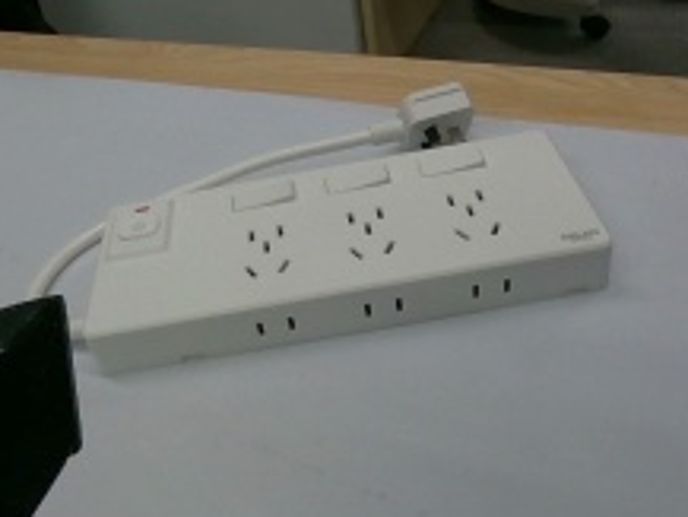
Prompt: Which one is less deep in the scene, the white rectangular plastic power strip at (356, 264) or the white plug at (435, 109)?
Response: That would be the white rectangular plastic power strip.

Prompt: How far back from the lens is the point at (11, 23) (centimetres)?
Response: 149.1 centimeters from the camera.

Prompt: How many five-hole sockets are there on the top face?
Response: There are three five-hole sockets on the top face.

Prompt: which of the point at (296, 65) and the point at (648, 271) does the camera see from farther away
Response: The point at (296, 65) is the farther one.

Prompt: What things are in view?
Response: A white power strip with its cord and plug, a pale tabletop with a wood-coloured edge, a dark object at the left edge, and a black caster wheel in the background.

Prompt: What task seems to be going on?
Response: The camera seems to be viewing a power strip on a table, perhaps before handling it, but the exact task isn't clear.

